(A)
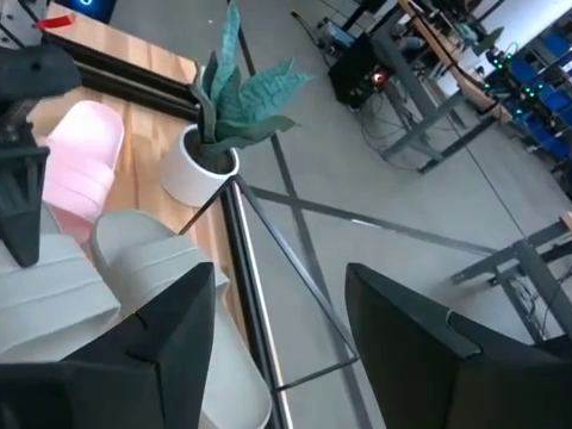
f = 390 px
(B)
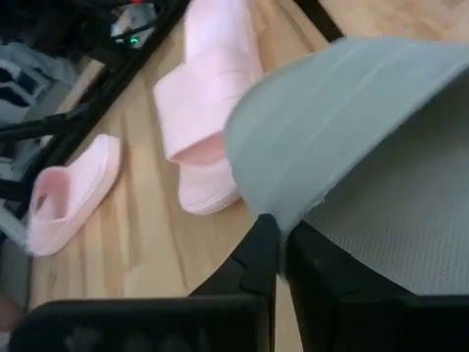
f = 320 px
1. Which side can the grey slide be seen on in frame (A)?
left
